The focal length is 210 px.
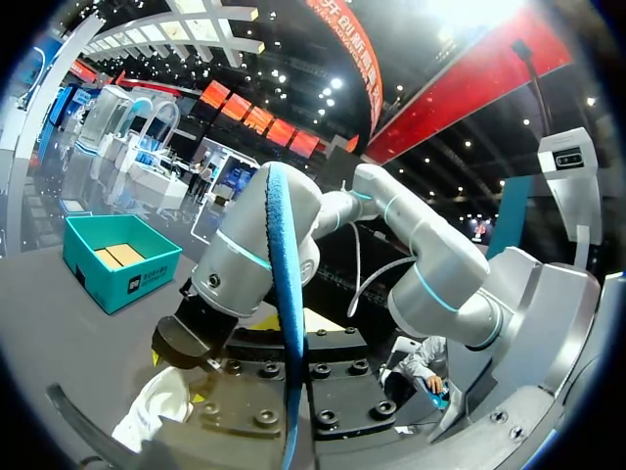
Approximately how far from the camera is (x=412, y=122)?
3674mm

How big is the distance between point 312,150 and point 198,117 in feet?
13.90

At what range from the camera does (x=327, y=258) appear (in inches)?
96.21

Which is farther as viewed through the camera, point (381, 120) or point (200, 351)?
point (381, 120)

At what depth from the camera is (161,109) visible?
12.643ft

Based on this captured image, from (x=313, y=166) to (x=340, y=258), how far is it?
15.574ft

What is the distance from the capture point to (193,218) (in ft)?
13.92

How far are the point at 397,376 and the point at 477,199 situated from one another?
21.440ft

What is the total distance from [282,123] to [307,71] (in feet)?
7.79

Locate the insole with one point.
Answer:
[285, 313]

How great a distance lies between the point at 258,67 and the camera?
4.39 meters

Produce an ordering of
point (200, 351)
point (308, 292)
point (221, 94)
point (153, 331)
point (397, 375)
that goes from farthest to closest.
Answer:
1. point (221, 94)
2. point (308, 292)
3. point (397, 375)
4. point (153, 331)
5. point (200, 351)

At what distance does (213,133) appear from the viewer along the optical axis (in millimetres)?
5861

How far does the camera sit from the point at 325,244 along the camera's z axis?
2.43 meters

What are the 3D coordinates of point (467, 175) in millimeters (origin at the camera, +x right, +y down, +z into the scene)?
(4671, -1696, 4479)

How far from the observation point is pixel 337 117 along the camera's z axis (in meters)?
5.39

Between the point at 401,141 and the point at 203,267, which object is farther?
the point at 401,141

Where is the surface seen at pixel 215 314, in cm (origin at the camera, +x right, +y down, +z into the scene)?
(-11.4, 10.2, 23.1)
